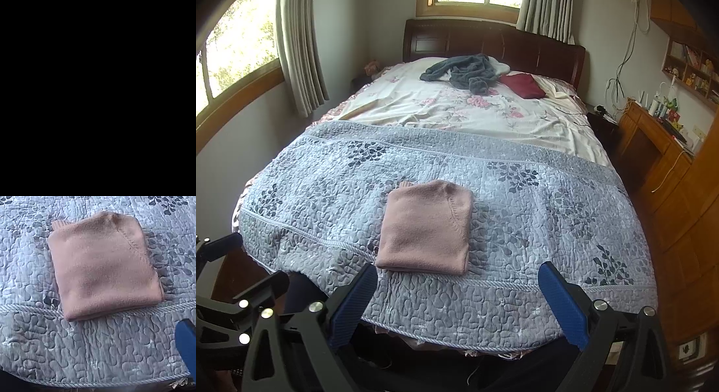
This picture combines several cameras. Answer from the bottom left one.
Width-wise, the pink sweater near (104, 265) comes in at 219 millimetres.
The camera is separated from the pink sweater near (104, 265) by 484 millimetres.
